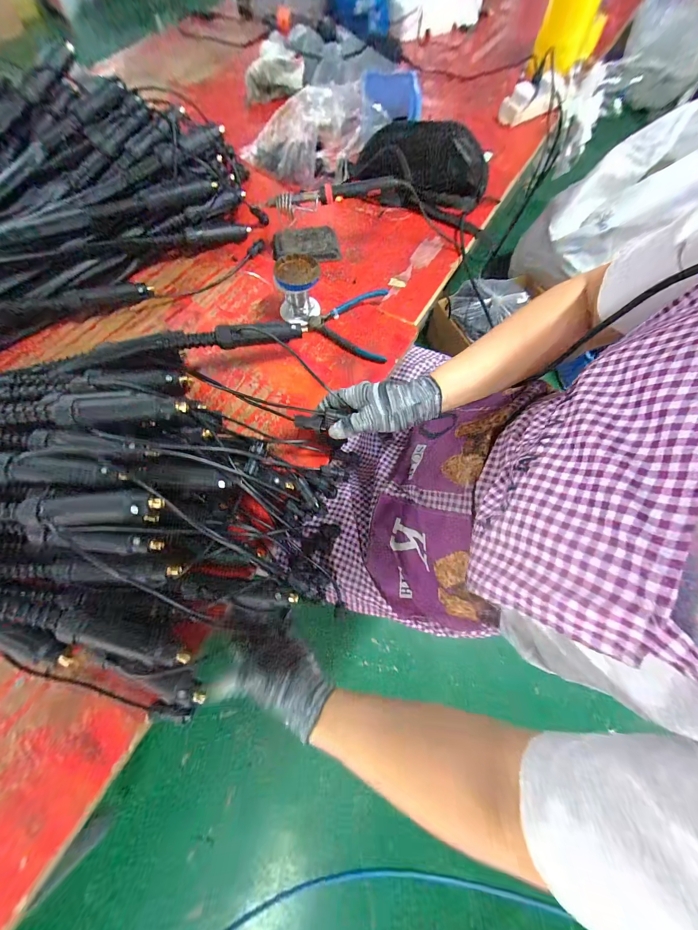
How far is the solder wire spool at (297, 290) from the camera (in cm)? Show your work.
Opposite edges: (296, 255), (297, 323)
True size ≈ 10.5 cm
Apparent size = √((297 - 296)² + (323 - 255)²) = 68 px
Focal length ≈ 300 px
Depth = focal length × true size / apparent size = 300 × 10.5 / 68 = 46.3 cm
